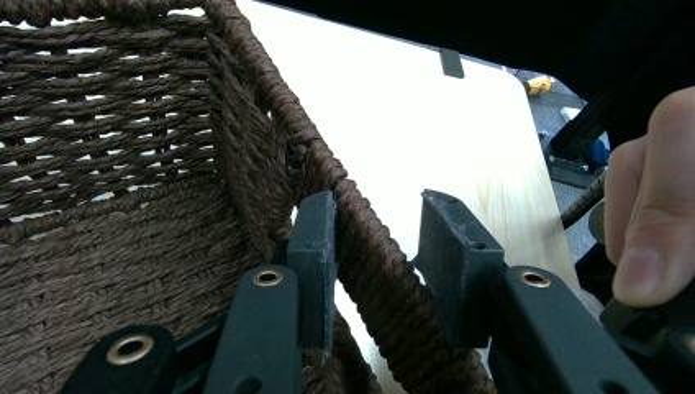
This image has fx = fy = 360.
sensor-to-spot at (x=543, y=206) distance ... 29.0 cm
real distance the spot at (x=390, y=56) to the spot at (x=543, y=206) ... 20.4 cm
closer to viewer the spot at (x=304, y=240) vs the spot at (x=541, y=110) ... the spot at (x=304, y=240)
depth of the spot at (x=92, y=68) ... 16.2 cm
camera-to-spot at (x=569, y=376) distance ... 4.8 cm
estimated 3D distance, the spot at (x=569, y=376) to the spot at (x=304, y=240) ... 5.1 cm
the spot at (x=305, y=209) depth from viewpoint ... 9.2 cm
